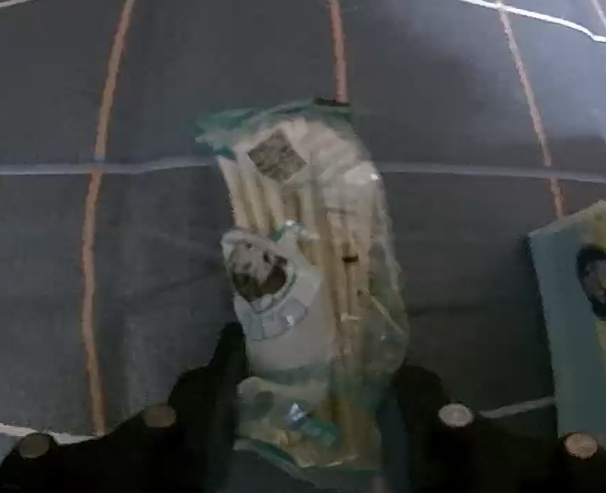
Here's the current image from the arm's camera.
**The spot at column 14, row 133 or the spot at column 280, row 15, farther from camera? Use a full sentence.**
Comparing the spot at column 280, row 15 and the spot at column 14, row 133, the more distant object is the spot at column 280, row 15.

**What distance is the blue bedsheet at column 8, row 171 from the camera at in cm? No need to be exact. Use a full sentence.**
The blue bedsheet at column 8, row 171 lies at roughly 13 cm from the camera.

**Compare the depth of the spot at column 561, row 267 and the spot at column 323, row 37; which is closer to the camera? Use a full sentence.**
In the depth comparison of the spot at column 561, row 267 and the spot at column 323, row 37, the closer one is the spot at column 561, row 267.

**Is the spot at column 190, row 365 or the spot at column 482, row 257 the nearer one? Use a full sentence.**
Comparing the spot at column 190, row 365 with the spot at column 482, row 257, the nearer to the camera is the spot at column 190, row 365.

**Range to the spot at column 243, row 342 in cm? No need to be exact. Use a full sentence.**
The spot at column 243, row 342 has a depth from the camera of 11 cm.

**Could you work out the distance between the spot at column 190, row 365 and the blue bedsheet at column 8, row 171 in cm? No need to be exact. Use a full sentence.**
Measured in 3D, the distance from the spot at column 190, row 365 to the blue bedsheet at column 8, row 171 is 10 cm.

